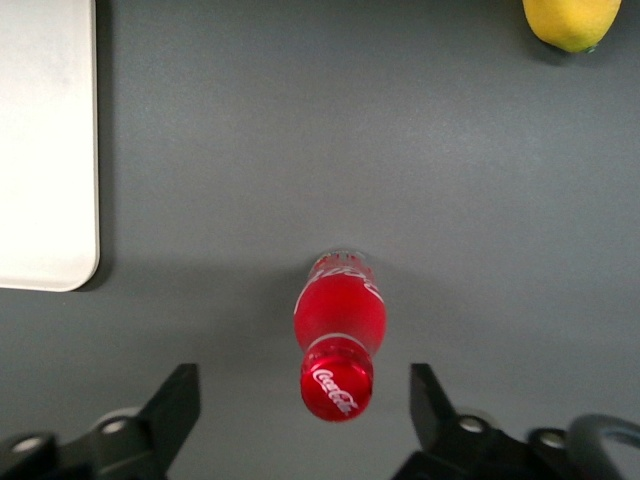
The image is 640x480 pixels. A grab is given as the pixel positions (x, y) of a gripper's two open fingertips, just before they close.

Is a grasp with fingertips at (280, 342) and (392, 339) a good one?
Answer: Yes

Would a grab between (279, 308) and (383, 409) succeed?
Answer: Yes

